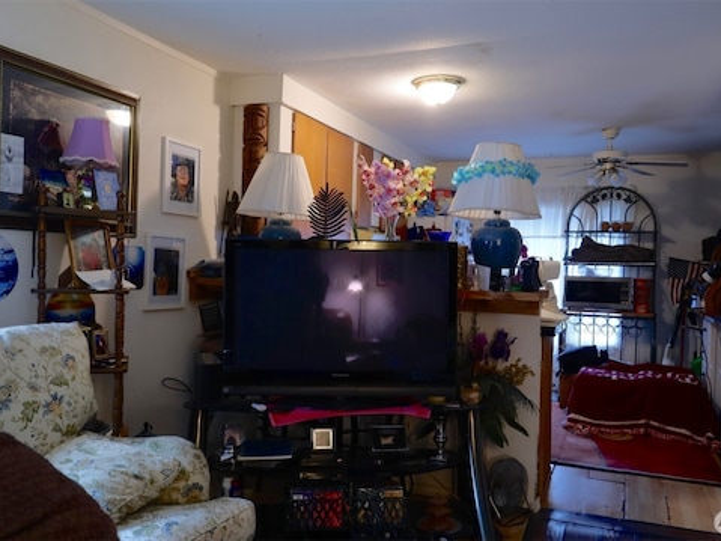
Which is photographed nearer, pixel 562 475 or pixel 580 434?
pixel 562 475

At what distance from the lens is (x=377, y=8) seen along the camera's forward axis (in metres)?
2.49

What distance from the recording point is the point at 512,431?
9.39 feet

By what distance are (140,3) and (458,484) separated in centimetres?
251

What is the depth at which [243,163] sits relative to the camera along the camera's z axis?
3402 millimetres

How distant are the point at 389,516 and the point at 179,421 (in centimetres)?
130

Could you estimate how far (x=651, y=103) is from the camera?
395 cm

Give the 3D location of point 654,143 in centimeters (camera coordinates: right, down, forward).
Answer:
(251, -108, 529)

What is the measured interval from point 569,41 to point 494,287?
1179 millimetres

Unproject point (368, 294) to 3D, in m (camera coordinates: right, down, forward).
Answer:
(0.03, 0.10, 2.45)

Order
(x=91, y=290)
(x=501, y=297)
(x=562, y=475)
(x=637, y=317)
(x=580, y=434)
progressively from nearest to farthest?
(x=91, y=290), (x=501, y=297), (x=562, y=475), (x=580, y=434), (x=637, y=317)

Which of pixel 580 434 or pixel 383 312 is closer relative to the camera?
pixel 383 312

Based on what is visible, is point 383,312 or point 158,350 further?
point 158,350

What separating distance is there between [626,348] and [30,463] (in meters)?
5.91

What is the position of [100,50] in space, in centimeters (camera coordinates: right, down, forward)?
(-111, -93, 259)

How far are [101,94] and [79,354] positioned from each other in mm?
1159

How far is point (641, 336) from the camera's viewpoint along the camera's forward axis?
19.2 feet

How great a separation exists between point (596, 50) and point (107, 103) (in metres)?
2.26

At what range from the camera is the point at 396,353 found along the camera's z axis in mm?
2466

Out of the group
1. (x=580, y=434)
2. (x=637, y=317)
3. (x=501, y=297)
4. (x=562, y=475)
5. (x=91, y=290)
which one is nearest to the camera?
(x=91, y=290)

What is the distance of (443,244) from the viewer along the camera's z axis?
247 cm

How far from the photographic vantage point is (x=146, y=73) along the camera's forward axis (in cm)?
284

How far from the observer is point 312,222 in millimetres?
2860
